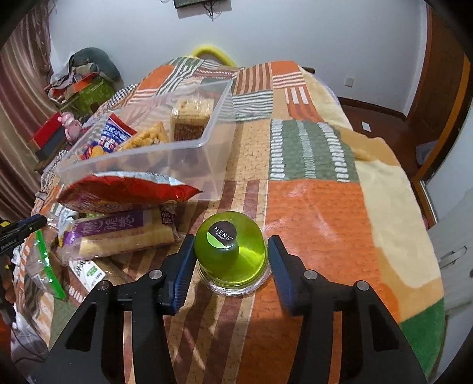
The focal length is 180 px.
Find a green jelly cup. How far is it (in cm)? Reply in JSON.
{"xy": [231, 251], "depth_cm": 9.5}
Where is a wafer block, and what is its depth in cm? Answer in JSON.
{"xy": [190, 118], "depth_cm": 15.4}
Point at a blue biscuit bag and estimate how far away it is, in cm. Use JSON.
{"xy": [109, 139], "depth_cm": 20.2}
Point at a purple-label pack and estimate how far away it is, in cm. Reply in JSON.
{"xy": [118, 233], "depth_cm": 13.0}
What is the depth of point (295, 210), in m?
0.154
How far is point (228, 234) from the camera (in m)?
0.098
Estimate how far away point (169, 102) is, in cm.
24.7
